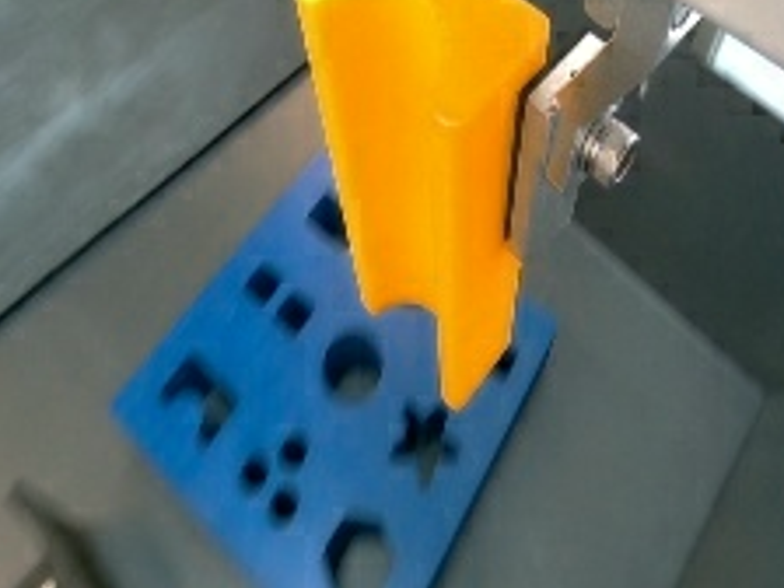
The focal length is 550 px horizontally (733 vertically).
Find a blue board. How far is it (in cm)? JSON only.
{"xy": [313, 435], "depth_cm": 36.4}
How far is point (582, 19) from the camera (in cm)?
42.3
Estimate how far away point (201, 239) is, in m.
0.49
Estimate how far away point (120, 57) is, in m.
0.49
